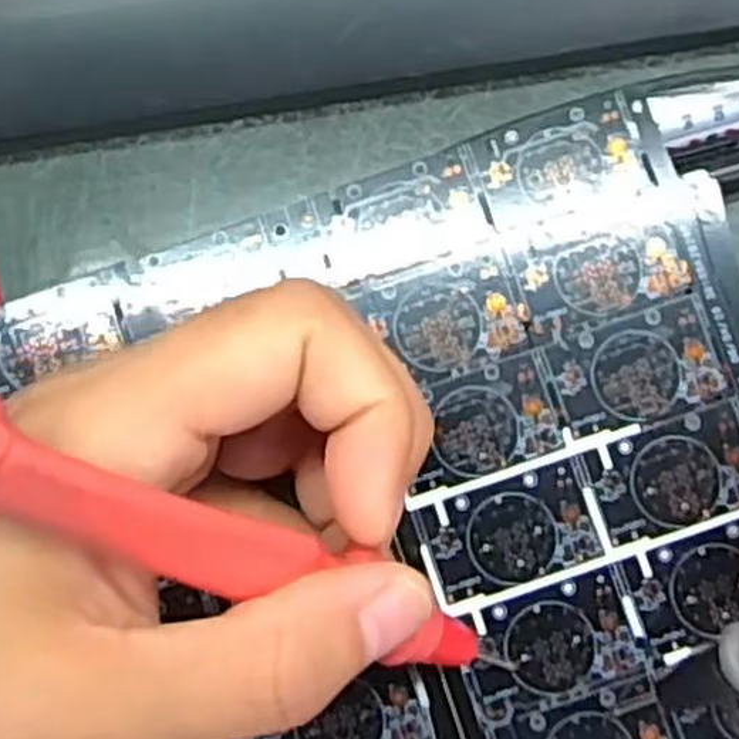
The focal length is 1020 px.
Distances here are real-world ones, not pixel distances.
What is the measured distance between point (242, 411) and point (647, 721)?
0.115 metres

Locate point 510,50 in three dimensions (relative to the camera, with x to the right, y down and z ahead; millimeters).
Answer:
(36, -80, 252)

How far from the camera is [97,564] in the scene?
16.4cm

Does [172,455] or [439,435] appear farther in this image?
[439,435]

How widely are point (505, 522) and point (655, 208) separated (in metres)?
0.077

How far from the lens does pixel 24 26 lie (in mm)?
251

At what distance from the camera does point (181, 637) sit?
0.523ft

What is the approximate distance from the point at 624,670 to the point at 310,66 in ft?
0.526

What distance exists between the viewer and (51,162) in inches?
10.63

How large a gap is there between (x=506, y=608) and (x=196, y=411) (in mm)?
92

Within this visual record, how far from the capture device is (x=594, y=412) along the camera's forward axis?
0.220 metres

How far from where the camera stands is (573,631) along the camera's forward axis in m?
0.218

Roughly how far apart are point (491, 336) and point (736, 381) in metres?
0.054

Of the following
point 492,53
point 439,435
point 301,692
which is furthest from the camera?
point 492,53

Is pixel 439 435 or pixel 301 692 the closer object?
pixel 301 692

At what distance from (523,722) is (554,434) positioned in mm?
61

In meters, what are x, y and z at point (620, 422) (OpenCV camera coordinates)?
(0.055, 0.011, 0.220)

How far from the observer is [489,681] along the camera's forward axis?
21.8 cm

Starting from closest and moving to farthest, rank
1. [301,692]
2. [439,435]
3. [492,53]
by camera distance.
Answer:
[301,692]
[439,435]
[492,53]

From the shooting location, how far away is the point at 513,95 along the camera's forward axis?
0.264m

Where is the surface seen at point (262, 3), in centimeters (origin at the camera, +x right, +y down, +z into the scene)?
(-2.6, -9.0, 24.8)

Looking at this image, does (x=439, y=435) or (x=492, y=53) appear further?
(x=492, y=53)

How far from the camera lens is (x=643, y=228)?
22.2cm
